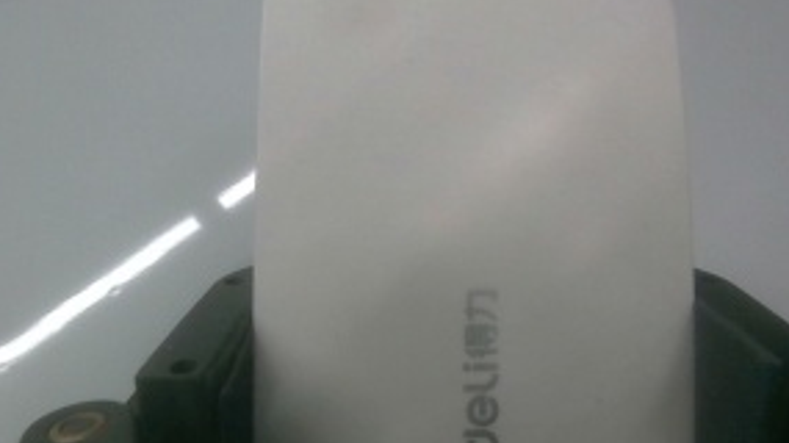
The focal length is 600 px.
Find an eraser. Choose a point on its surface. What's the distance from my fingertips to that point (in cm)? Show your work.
Where the fingertips would meet: at (458, 306), depth: about 11.4 cm
Eraser: at (472, 250), depth: about 8.2 cm
Forward = object depth - fingertip depth = 8.2 - 11.4 = -3.2 cm
Right of the fingertips: about -0.1 cm
Down from the fingertips: about -1.0 cm
Straight-line distance = sqrt(forward^2 + right^2 + down^2) = sqrt((-3.2)^2 + (-0.1)^2 + (-1.0)^2) = 3.4 cm
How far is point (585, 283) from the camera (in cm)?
8.1
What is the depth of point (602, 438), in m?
0.081
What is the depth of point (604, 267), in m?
0.082
